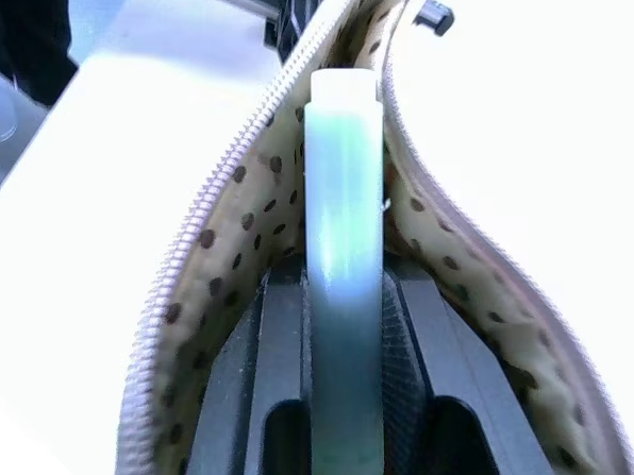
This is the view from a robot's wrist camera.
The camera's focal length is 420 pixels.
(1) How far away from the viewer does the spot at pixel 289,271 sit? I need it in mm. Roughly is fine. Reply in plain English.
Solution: Approximately 82mm.
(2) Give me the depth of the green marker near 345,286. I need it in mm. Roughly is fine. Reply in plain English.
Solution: Somewhere near 76mm.
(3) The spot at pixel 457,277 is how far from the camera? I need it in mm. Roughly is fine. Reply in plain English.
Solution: Somewhere near 78mm.
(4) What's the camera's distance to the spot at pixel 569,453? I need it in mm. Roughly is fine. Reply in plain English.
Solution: The camera is 67mm from the spot at pixel 569,453.
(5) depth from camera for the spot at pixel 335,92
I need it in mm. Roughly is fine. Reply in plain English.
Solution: Roughly 76mm.
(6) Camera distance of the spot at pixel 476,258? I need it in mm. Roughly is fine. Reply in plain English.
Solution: The camera is 71mm from the spot at pixel 476,258.
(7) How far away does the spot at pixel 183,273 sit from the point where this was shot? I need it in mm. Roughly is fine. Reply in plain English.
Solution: 67mm.
